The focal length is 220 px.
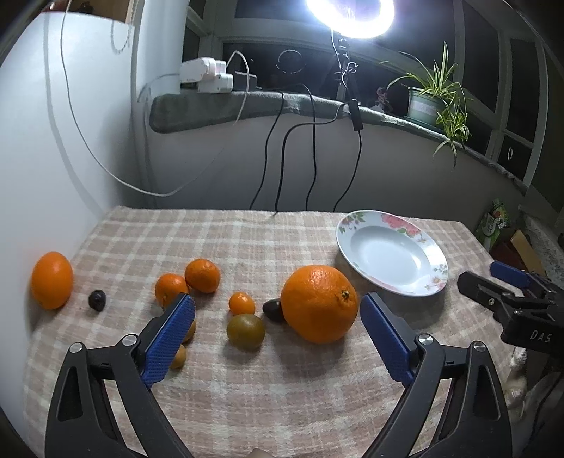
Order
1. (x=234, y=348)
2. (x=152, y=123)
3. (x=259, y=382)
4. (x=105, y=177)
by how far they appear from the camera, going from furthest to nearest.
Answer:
(x=152, y=123) → (x=105, y=177) → (x=234, y=348) → (x=259, y=382)

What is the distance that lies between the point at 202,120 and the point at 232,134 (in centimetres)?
7.0

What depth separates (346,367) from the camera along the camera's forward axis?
0.536 ft

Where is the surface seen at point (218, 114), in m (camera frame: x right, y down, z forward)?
(-0.120, -0.240, 0.376)

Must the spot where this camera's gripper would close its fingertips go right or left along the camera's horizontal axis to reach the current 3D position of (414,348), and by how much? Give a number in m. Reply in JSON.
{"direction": "right", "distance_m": 0.051}

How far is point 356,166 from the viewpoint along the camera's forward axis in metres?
0.468

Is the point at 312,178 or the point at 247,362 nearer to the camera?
the point at 247,362

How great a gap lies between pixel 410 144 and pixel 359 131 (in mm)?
162

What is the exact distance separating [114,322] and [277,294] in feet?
0.609

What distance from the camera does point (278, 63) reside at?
777mm

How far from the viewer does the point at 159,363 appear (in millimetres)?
64

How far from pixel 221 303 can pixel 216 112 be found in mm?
360

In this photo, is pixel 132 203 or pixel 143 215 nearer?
pixel 143 215

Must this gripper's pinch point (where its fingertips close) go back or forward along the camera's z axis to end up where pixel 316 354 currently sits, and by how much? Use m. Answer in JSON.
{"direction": "forward", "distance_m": 0.044}

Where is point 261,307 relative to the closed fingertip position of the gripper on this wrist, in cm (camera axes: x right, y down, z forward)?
(-1.7, 4.1, 8.6)

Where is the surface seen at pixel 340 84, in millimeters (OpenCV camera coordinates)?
(142, -343, 394)

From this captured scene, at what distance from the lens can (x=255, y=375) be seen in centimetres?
15.4

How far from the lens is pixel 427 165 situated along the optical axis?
18.45 inches

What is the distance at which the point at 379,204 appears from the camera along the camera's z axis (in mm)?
536

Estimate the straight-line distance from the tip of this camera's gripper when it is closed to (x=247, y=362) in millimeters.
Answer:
87

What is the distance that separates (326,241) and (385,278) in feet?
0.337

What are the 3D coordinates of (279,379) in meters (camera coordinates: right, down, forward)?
(0.001, 0.122, 0.153)

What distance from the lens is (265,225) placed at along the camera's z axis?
331 millimetres

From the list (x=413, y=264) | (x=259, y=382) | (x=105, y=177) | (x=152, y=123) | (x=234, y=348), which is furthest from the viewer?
(x=152, y=123)

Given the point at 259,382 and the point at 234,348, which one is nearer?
the point at 259,382

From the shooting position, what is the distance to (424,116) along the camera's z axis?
441 millimetres

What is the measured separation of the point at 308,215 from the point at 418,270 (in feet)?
0.668
